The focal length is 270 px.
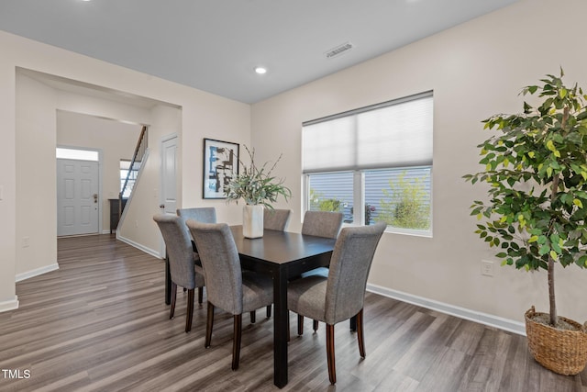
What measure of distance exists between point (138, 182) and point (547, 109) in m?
6.23

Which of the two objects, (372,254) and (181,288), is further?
(181,288)

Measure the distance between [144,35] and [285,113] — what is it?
201cm

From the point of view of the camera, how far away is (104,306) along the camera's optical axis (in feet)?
9.02

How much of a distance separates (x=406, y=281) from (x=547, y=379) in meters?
1.28

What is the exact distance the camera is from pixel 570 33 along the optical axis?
79.4 inches

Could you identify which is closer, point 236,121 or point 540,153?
point 540,153

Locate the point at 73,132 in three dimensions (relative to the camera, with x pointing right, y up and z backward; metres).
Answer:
(-5.28, 1.52, -6.56)

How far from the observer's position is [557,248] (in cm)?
149

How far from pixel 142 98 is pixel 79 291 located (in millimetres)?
2451

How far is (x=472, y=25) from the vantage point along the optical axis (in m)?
2.43

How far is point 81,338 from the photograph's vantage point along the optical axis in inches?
84.0

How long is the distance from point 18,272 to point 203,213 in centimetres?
251

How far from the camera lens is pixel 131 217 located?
232 inches

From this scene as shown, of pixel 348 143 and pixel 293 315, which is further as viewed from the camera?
pixel 348 143

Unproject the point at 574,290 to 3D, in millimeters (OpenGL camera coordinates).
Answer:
(2071, -696, -2010)

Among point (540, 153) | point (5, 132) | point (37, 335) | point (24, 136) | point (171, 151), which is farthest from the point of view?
point (171, 151)

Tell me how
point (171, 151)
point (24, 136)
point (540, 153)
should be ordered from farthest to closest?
point (171, 151) → point (24, 136) → point (540, 153)

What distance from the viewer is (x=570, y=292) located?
2027 mm

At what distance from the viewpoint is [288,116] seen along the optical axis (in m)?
4.09

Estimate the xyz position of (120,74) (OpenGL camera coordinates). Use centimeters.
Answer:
(-209, 146, -330)

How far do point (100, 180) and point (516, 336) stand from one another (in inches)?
336

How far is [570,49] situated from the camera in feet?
6.64
